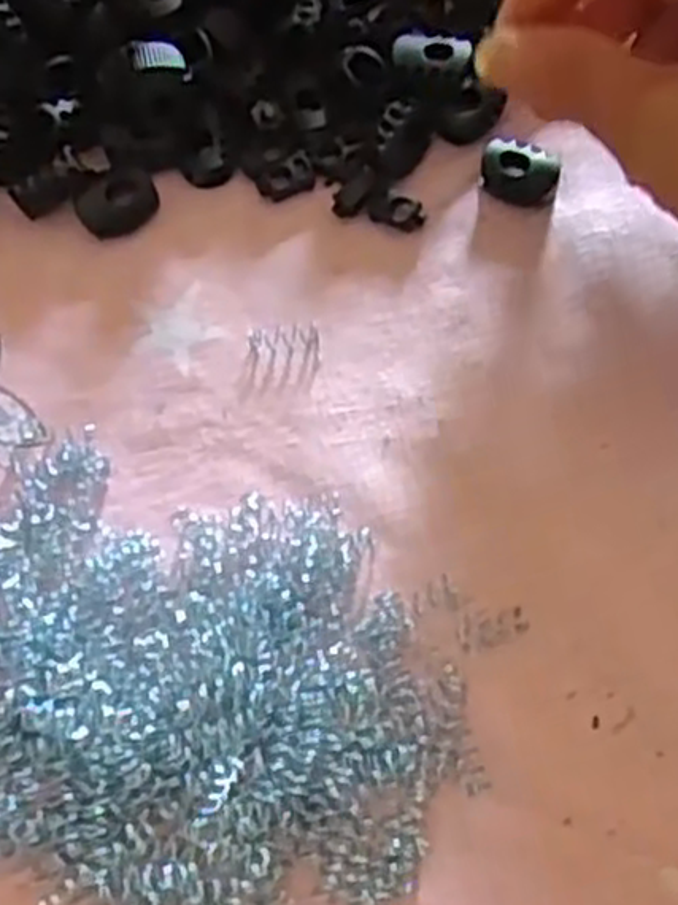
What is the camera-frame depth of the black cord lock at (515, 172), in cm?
30.8
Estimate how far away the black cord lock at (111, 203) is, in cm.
30.3
